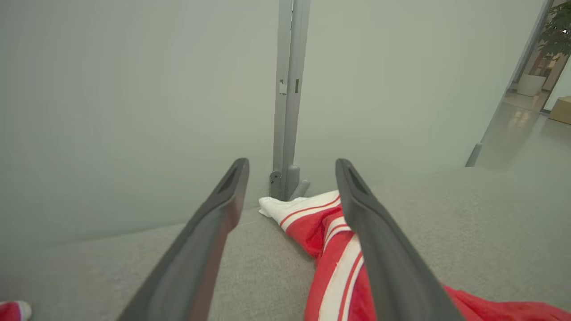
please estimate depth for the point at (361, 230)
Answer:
7.8 centimetres
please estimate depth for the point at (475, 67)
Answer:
76.3 centimetres
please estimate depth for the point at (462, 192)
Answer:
39.6 centimetres
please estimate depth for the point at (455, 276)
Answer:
23.0 centimetres
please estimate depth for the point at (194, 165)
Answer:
54.6 centimetres
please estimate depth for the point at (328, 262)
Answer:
19.3 centimetres
